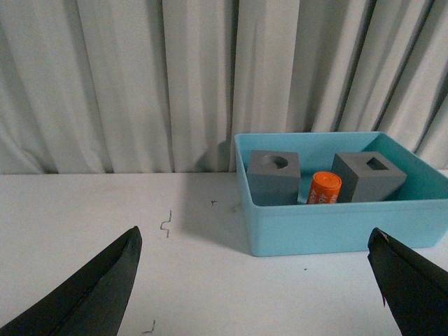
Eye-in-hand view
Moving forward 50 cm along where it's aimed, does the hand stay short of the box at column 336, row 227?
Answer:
no
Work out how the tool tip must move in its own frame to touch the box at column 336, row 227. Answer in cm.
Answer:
15.1 cm to the right, 19.6 cm down and 22.5 cm forward
